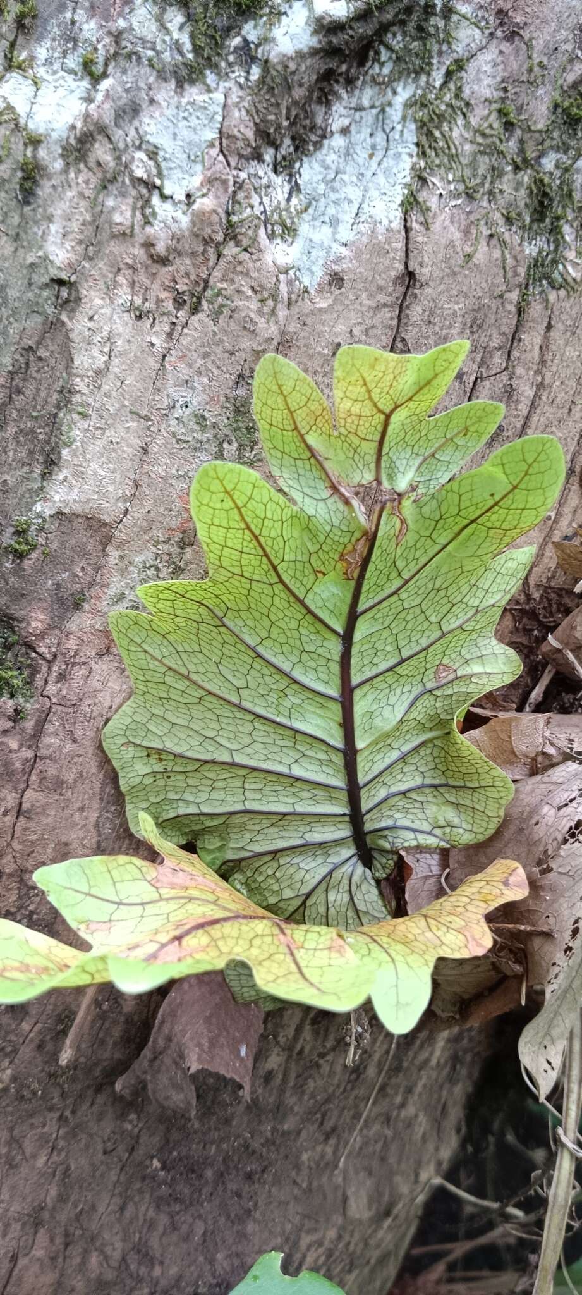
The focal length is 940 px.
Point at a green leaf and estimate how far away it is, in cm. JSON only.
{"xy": [331, 637], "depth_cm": 29.0}
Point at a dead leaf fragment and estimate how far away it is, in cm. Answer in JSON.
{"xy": [196, 1043], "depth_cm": 30.7}
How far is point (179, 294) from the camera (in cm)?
31.6
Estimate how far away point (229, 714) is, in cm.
30.7
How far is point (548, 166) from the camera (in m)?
0.341
